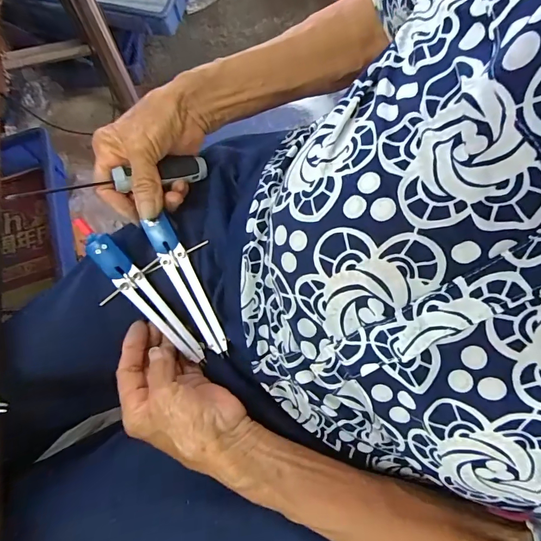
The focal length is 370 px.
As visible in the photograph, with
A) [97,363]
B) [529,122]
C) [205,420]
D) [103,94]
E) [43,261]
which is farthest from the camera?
[103,94]

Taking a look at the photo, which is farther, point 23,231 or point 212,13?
point 212,13

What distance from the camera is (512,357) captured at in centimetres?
15.5

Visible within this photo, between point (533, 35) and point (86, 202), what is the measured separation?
1.021 metres

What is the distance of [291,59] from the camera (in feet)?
0.989

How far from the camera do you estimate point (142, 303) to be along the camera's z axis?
300 millimetres

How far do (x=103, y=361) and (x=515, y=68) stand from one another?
0.307 meters

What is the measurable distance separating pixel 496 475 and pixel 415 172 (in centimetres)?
15.1

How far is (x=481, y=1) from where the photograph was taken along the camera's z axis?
0.148m

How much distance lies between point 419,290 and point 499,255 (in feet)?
0.116

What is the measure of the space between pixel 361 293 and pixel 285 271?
4.5 cm

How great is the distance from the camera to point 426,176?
160mm

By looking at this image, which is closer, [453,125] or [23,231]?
[453,125]

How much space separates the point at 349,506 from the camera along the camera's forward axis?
22.2 centimetres

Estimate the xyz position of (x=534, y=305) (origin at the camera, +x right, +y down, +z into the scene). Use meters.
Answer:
(0.102, 0.014, 0.144)

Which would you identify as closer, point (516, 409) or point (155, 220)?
point (516, 409)

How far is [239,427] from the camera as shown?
24.8cm

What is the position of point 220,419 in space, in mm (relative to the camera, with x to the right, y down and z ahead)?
(-33, 97, 242)

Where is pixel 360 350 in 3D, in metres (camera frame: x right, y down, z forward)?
(0.047, 0.042, 0.195)

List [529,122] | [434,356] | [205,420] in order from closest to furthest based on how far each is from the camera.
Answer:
[529,122] → [434,356] → [205,420]

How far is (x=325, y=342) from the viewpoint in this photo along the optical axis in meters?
0.219

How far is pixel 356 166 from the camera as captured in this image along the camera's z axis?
183mm

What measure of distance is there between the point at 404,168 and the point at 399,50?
0.073 metres
